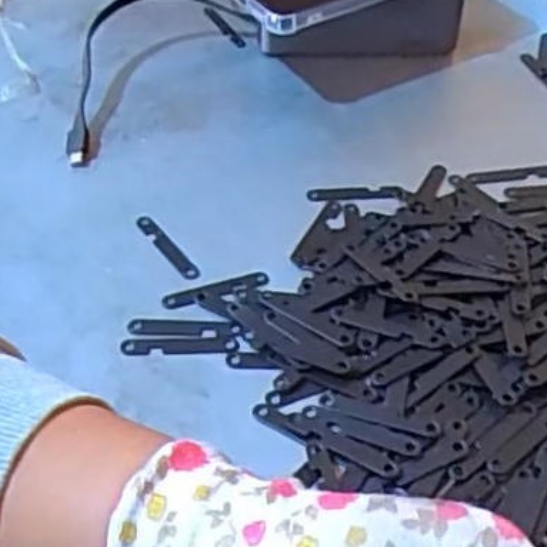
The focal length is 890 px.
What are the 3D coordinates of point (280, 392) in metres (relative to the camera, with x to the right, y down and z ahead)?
(0.003, 0.051, 0.381)

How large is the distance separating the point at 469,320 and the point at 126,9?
1.037 feet

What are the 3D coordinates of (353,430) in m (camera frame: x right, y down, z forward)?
(0.033, 0.065, 0.365)

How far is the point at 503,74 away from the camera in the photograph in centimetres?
56.6

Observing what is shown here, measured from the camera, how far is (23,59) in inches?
22.45

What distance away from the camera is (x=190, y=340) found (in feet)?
1.32

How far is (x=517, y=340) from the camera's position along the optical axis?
0.40 m

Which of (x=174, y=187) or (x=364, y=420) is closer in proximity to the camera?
(x=364, y=420)

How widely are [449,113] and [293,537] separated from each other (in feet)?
1.17

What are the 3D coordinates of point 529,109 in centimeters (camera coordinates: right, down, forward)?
(15.3, -9.8, 53.3)

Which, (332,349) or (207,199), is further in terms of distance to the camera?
(207,199)

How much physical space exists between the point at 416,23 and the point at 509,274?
0.21 metres

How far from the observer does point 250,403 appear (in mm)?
377

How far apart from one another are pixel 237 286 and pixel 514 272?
0.13m

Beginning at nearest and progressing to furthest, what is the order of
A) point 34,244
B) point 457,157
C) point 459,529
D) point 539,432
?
1. point 459,529
2. point 539,432
3. point 34,244
4. point 457,157

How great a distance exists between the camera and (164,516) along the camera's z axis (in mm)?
249

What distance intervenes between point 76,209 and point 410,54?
0.826ft

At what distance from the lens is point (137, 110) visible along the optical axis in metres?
0.53

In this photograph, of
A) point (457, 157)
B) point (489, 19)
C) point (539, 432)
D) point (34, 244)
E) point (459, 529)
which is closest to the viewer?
point (459, 529)

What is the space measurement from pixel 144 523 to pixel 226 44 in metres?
0.41

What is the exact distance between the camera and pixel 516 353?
1.281 feet

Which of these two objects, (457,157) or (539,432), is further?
(457,157)

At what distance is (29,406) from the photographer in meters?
0.28
